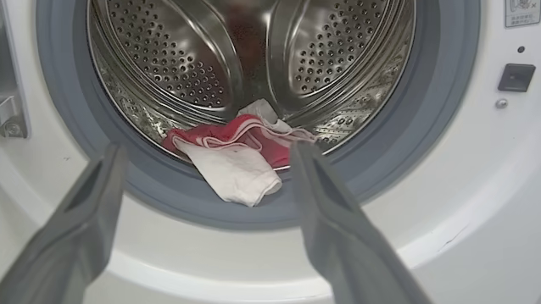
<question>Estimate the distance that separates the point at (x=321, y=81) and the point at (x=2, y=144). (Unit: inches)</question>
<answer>about 22.3 inches</answer>
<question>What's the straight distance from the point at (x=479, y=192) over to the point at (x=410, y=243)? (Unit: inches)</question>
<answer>about 3.1 inches</answer>
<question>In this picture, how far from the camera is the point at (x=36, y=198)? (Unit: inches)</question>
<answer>about 14.9 inches</answer>
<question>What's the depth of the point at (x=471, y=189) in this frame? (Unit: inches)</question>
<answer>about 15.6 inches</answer>
